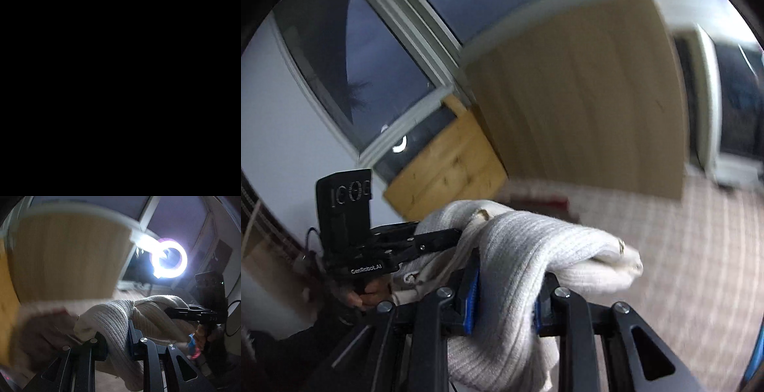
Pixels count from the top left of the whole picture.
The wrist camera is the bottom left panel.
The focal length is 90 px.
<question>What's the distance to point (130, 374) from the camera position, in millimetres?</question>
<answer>67mm</answer>
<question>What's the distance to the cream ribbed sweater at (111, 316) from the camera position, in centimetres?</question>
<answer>9.3cm</answer>
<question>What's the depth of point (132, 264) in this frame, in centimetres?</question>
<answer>66.1cm</answer>
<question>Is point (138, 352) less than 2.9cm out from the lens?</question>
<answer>nope</answer>
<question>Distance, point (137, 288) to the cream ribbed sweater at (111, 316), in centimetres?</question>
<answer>74.5cm</answer>
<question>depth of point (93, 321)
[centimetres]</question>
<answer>8.8cm</answer>
